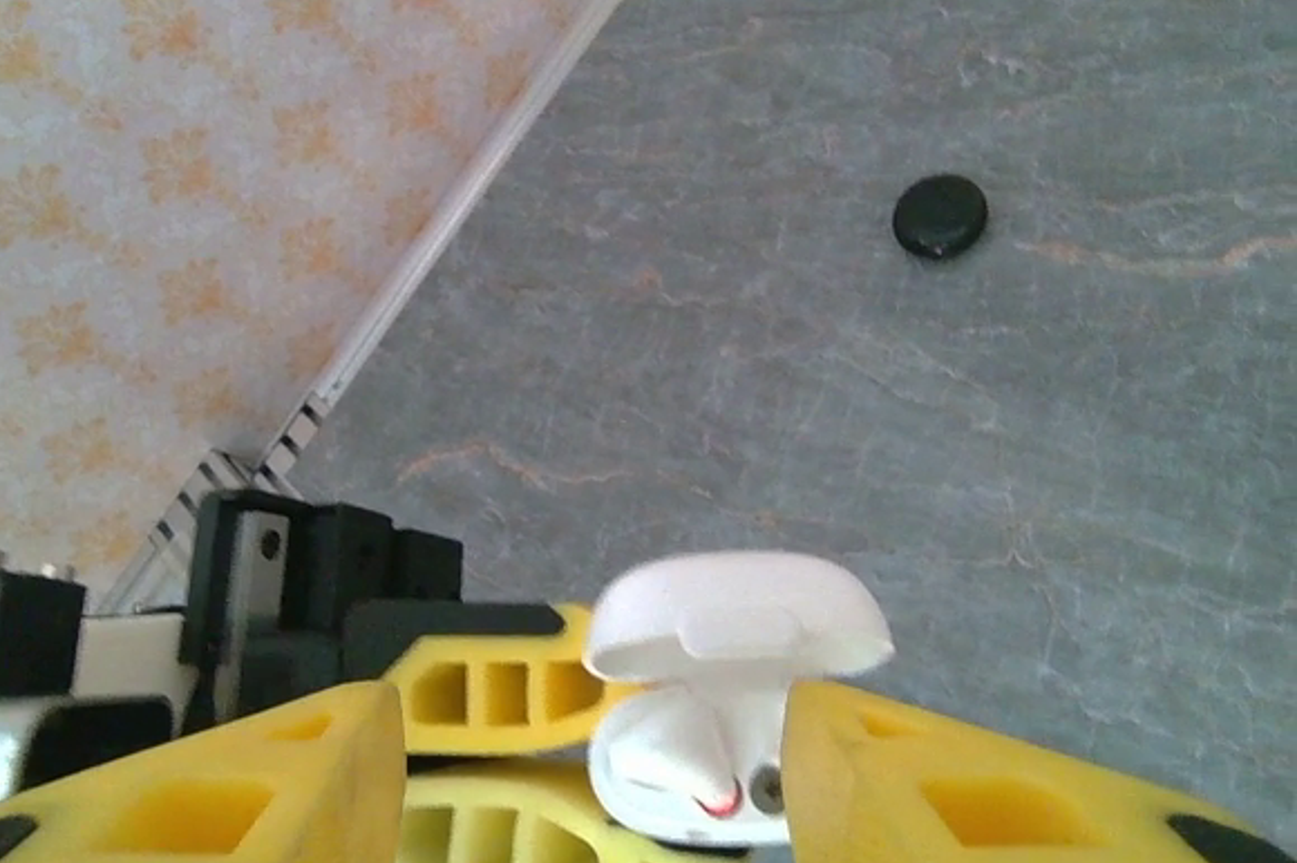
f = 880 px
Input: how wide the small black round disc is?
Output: Roughly 2 in.
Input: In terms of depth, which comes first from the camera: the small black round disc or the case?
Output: It's the case.
